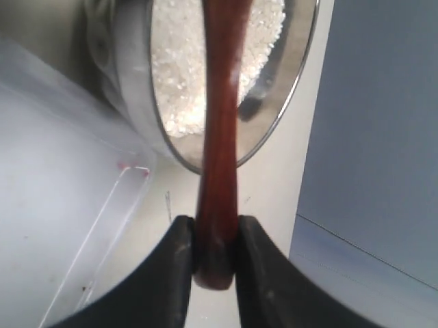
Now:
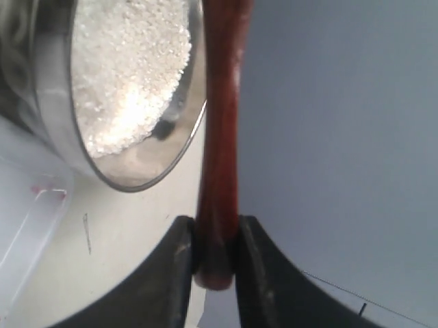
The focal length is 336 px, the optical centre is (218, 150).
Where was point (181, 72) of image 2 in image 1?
[271, 46]
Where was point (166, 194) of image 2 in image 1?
[247, 177]
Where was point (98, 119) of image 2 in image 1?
[181, 97]
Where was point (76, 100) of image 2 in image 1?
[158, 76]
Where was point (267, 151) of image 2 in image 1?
[359, 136]
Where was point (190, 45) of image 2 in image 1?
[284, 14]
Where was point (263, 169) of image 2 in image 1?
[353, 156]
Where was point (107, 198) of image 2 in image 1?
[188, 178]
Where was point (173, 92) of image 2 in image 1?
[261, 69]
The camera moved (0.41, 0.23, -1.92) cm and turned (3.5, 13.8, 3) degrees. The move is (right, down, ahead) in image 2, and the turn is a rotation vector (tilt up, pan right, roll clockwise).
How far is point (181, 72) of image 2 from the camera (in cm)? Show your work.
In image 1: (271, 46)
Lens distortion: small
Without the rotation = (271, 46) rotated by (-3.5, -13.8, -3) degrees = (185, 68)
Parallax in x = 185 − 181 = 4 px, too small to triangulate
Depth ≈ 23.2 cm
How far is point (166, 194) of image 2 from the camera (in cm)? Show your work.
In image 1: (247, 177)
Lens distortion: small
Without the rotation = (247, 177) rotated by (-3.5, -13.8, -3) degrees = (167, 199)
Parallax in y = 199 − 194 = 5 px, too small to triangulate
Depth ≈ 38.4 cm
